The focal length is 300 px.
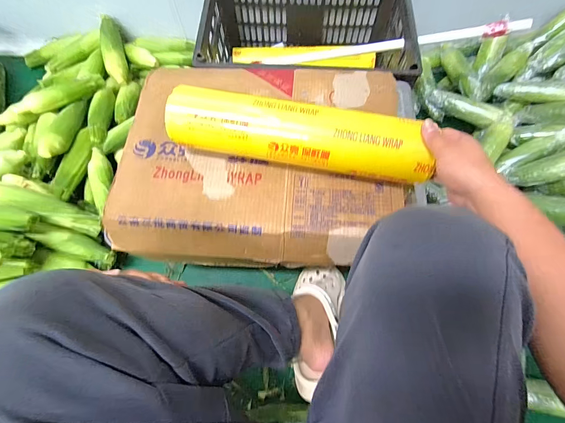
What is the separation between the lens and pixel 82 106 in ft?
2.817

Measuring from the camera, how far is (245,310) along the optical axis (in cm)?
40.8

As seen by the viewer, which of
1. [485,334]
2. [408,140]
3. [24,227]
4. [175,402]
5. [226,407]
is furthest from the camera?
[24,227]

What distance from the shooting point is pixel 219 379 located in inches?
13.25

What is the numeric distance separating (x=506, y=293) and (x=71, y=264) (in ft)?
2.530

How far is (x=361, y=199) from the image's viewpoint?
0.509 meters

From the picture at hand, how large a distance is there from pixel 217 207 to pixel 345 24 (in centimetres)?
72.3

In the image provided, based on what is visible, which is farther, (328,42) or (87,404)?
(328,42)

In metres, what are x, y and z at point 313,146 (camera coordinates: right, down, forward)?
(0.046, -0.099, 0.457)

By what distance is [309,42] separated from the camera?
935mm

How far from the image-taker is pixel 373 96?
0.596 meters

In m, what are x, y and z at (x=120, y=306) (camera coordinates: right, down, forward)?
(-0.152, 0.089, 0.283)

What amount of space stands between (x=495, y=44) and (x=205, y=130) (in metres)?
0.892

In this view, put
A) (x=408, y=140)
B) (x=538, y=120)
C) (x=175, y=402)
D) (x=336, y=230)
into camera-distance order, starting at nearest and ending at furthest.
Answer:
1. (x=175, y=402)
2. (x=408, y=140)
3. (x=336, y=230)
4. (x=538, y=120)

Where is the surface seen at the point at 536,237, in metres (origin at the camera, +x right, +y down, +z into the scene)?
(0.259, 0.026, 0.308)

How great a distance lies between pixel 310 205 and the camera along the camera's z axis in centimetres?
50.3

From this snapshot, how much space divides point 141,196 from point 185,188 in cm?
7.2

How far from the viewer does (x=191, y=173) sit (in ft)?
1.729

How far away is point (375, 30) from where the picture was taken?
3.239 ft

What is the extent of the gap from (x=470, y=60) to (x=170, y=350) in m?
1.117

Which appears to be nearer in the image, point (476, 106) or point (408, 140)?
point (408, 140)

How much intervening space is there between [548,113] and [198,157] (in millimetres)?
851

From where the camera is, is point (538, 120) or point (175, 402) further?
point (538, 120)
